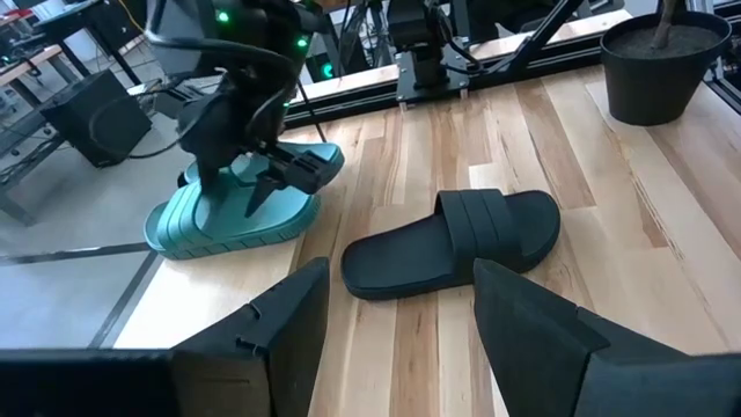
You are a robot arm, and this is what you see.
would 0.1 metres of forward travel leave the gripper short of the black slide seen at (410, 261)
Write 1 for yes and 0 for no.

1

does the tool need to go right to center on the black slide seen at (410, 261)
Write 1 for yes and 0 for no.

1

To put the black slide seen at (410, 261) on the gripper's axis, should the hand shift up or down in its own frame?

down

